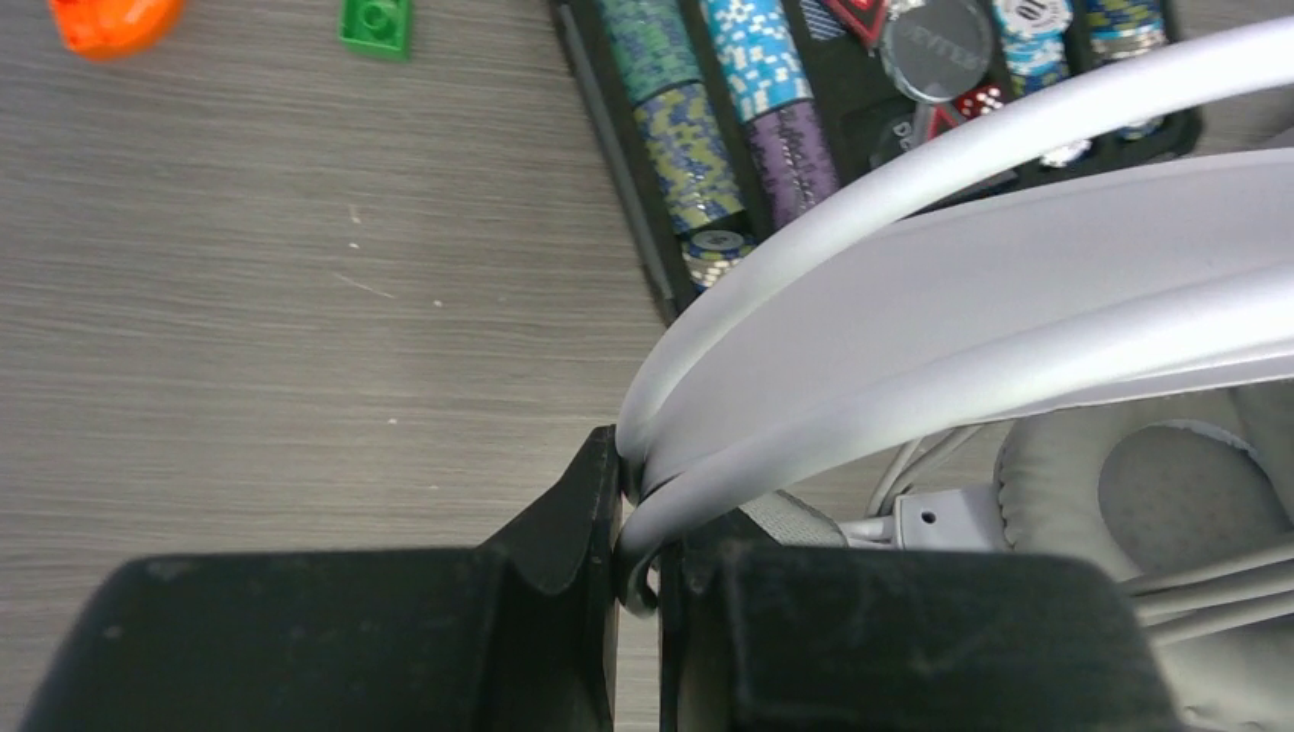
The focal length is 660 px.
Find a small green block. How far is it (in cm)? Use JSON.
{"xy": [365, 37], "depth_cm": 34.3}
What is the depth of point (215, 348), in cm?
36.5
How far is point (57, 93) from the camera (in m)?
0.345
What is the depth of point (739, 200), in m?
0.335
